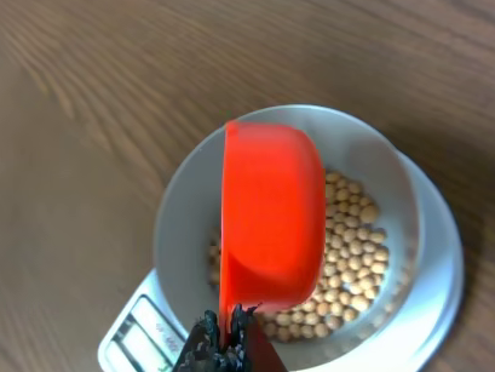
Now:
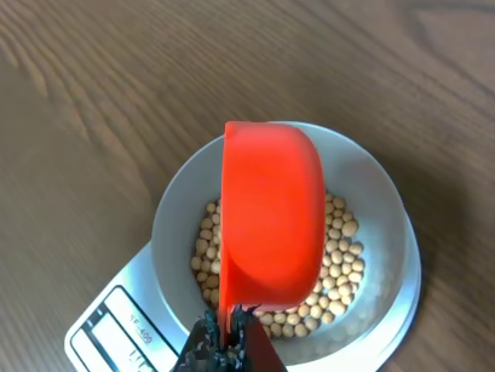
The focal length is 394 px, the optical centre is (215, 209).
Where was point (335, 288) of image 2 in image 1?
[356, 282]
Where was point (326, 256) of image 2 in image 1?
[342, 247]
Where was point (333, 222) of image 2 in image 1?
[349, 209]
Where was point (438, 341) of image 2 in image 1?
[494, 334]
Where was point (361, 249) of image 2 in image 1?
[383, 236]
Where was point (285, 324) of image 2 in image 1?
[303, 324]
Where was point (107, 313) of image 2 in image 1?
[134, 323]
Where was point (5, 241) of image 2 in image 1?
[45, 260]
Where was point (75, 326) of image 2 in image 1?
[107, 337]
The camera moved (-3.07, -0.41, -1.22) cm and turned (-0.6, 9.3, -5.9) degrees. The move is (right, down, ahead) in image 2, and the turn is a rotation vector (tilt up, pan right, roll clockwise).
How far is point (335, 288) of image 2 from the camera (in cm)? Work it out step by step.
Same point in image 1: (356, 282)
Lens distortion: small
Without the rotation = (356, 282) rotated by (0.6, -9.3, 5.9) degrees = (280, 285)
Shift in x = 280 - 335 = -55 px
Pixels from centre = 280 - 215 = 65 px
Depth = (focal length × move right - pixels from centre × move ahead) / shift = (394 × (-3.07) - 65 × (-1.22)) / (-55) = (-1209.58 - (-79.3)) / (-55) = -1130.28 / (-55) = 20.6 cm
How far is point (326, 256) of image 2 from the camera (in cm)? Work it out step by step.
Same point in image 1: (342, 247)
Lens distortion: small
Without the rotation = (342, 247) rotated by (0.6, -9.3, 5.9) degrees = (270, 251)
Shift in x = 270 - 326 = -56 px
Pixels from centre = 270 - 215 = 55 px
Depth = (focal length × move right - pixels from centre × move ahead) / shift = (394 × (-3.07) - 55 × (-1.22)) / (-56) = (-1209.58 - (-67.1)) / (-56) = -1142.48 / (-56) = 20.4 cm
